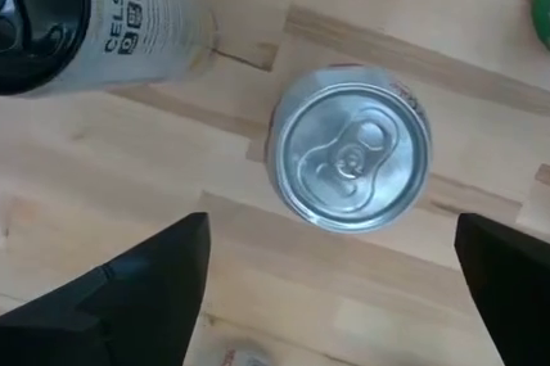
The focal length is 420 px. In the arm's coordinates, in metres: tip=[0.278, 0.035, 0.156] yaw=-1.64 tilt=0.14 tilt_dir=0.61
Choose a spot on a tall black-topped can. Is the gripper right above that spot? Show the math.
Tall black-topped can: at (26, 0)
Spot straight below the gripper: (345, 187)
Offset right in the picture ≈ -0.083 m
Offset up in the picture ≈ 0.059 m
Picture right, in the arm's axes = (cos(yaw), sin(yaw)) = (cos(-1.64), sin(-1.64)) = (-0.069, -0.998)
Picture up, in the arm's axes = (-sin(yaw), cos(yaw)) = (0.998, -0.069)
Move = offset right × picture right + offset up × picture up = -0.083 × (-0.069, -0.998) + 0.059 × (0.998, -0.069) = (0.065, 0.079) m
New position = tip + move = (0.278, 0.035) + (0.065, 0.079) = (0.343, 0.114) m
Distance to move = √(0.065² + 0.079²) = 0.102 m
Lined up (within 0.02 m)? 0.102 ≥ 0.02, so no
